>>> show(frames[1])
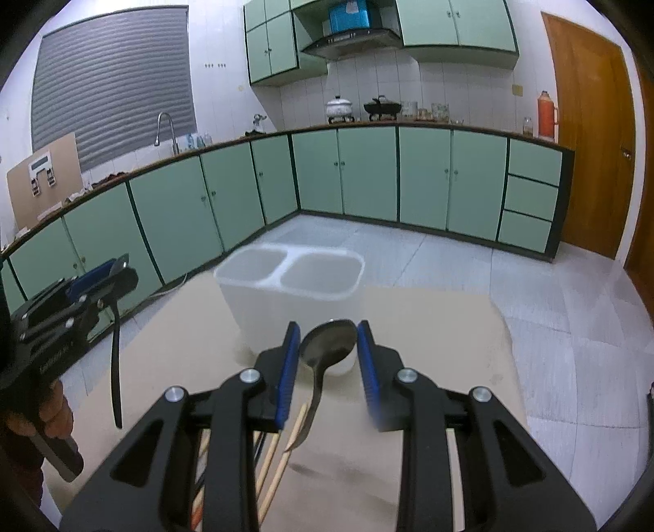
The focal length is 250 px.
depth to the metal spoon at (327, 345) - 4.7 inches
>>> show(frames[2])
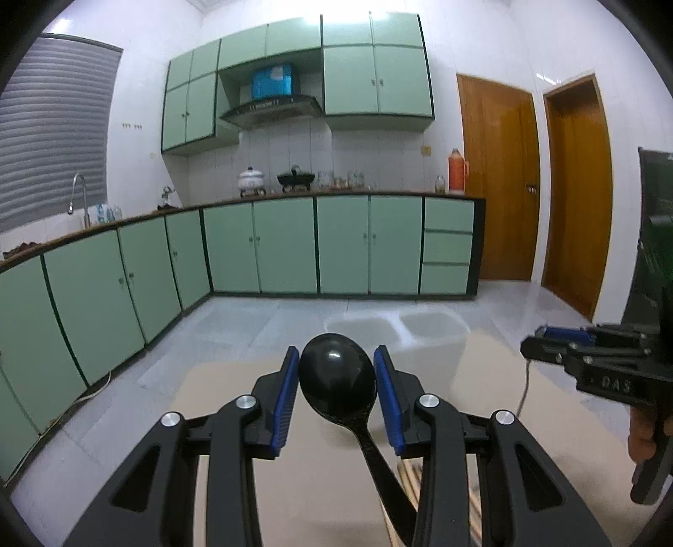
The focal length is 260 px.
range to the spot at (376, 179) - 82.6 inches
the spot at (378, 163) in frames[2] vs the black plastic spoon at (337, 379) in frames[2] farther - The spot at (378, 163) in frames[2]
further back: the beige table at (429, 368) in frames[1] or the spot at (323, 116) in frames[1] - The spot at (323, 116) in frames[1]
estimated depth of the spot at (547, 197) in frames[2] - 71.8 inches
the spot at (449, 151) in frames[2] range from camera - 75.5 inches
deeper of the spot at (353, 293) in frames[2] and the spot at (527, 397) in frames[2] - The spot at (353, 293) in frames[2]
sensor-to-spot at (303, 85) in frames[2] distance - 72.6 inches
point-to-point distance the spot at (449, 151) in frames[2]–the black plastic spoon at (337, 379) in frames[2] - 95.3 inches
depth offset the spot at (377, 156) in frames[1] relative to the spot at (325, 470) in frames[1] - 57.1 inches
